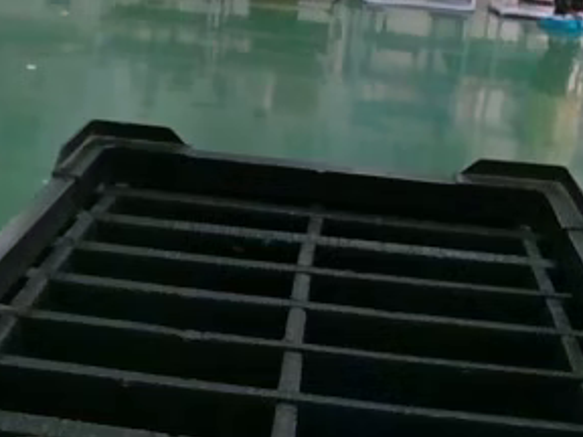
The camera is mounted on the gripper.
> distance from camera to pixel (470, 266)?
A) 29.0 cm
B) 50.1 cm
B
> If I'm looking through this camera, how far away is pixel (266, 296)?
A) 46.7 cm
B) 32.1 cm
A
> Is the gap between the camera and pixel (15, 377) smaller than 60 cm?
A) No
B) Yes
B
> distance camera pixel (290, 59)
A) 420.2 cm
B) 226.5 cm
A
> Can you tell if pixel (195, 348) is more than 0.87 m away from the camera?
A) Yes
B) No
B
